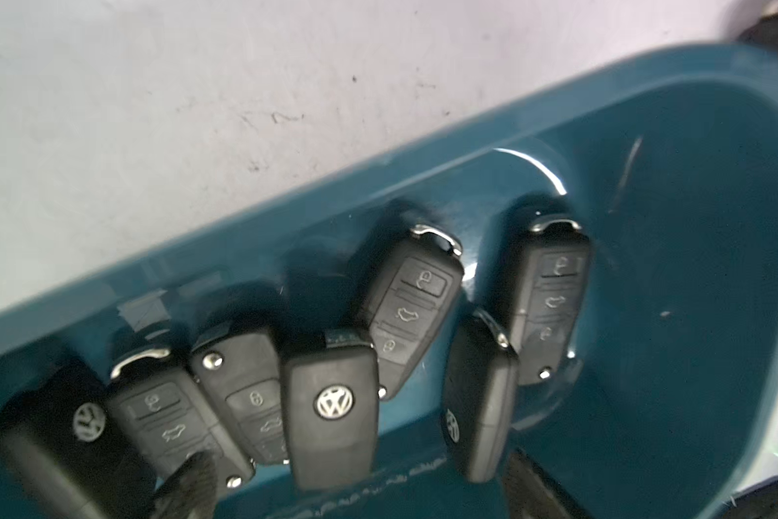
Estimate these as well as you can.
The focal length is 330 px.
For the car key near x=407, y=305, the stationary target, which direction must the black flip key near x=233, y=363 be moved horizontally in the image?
right
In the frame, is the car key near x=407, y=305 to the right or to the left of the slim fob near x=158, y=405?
right
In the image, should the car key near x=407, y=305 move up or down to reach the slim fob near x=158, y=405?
down
